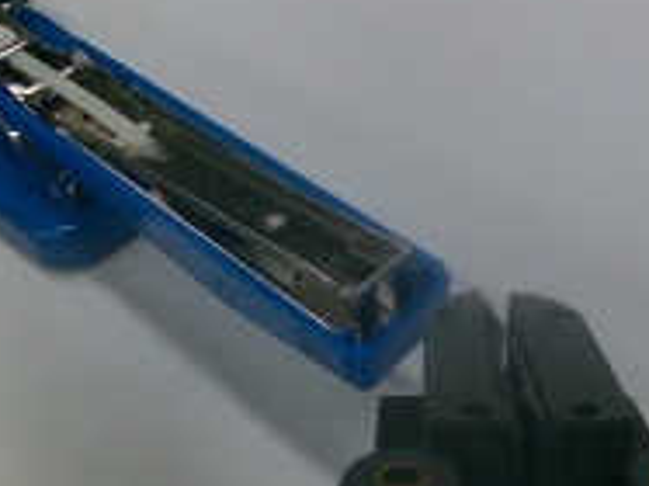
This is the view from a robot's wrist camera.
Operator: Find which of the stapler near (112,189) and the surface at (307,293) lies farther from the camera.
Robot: The stapler near (112,189).
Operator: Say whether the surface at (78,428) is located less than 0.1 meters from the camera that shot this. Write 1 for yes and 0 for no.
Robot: 0
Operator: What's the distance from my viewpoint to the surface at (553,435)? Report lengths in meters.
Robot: About 0.071 meters.
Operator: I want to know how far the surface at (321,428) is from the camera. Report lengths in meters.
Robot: About 0.148 meters.
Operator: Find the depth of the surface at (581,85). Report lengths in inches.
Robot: About 8.5 inches.
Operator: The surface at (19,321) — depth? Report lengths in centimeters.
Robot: About 17.4 centimeters.
